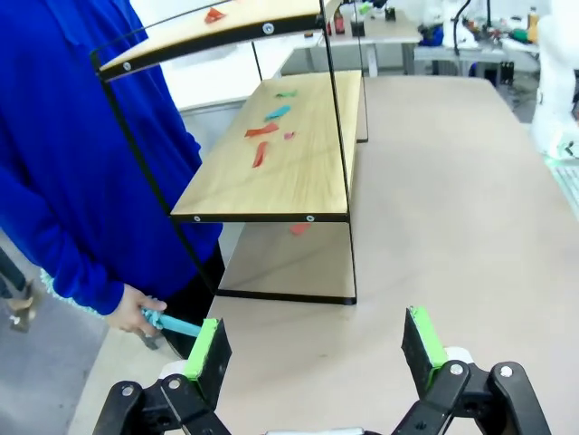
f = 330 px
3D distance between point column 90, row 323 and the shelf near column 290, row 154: 166.2 cm.
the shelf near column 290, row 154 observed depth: 39.3 cm.
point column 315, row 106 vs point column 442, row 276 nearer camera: Point column 442, row 276.
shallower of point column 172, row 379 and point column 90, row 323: Point column 172, row 379.
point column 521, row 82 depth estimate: 269.4 cm.
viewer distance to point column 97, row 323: 147.0 cm.
